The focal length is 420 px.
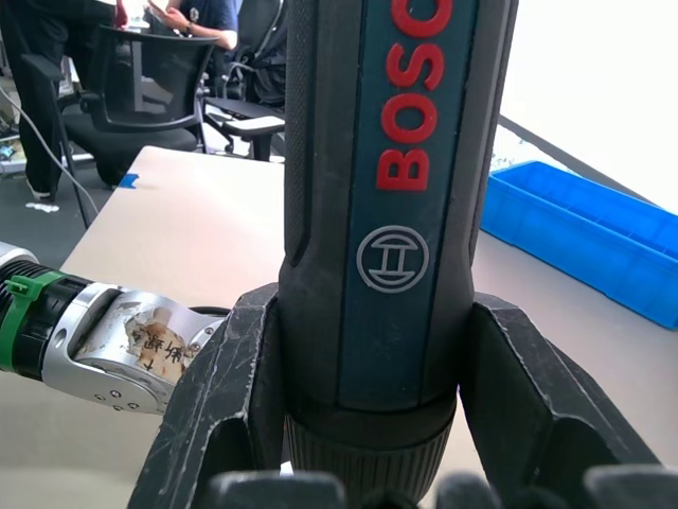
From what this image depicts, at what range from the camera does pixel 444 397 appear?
0.082m

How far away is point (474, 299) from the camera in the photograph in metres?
0.082

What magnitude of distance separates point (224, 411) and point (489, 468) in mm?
48

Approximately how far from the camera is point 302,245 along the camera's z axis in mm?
70

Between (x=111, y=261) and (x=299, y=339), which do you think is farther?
(x=111, y=261)

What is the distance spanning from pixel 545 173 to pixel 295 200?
2.375 ft

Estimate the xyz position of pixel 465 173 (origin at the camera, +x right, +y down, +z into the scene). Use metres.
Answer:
(0.019, -0.012, 0.064)

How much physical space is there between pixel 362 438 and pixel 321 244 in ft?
0.125

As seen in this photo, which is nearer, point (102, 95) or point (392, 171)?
point (392, 171)

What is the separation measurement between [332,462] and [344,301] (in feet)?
0.116

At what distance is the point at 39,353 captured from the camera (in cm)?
20.0

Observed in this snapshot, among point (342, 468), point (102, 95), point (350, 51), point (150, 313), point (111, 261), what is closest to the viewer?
point (350, 51)

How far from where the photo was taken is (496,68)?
61mm

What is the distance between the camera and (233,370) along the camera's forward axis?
0.205 feet

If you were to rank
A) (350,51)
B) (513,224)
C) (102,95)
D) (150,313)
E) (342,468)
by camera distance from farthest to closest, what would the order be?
1. (102,95)
2. (513,224)
3. (150,313)
4. (342,468)
5. (350,51)

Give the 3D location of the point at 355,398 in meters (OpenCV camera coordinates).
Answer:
(0.003, 0.027, 0.076)

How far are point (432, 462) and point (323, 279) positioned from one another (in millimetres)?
49

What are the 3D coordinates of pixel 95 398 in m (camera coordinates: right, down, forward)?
(-0.123, 0.075, 0.208)

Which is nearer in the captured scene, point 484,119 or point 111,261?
point 484,119

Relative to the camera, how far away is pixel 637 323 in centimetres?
47.2

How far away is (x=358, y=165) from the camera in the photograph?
0.207 ft

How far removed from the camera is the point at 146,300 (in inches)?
8.90

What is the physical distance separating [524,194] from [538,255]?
0.273 ft
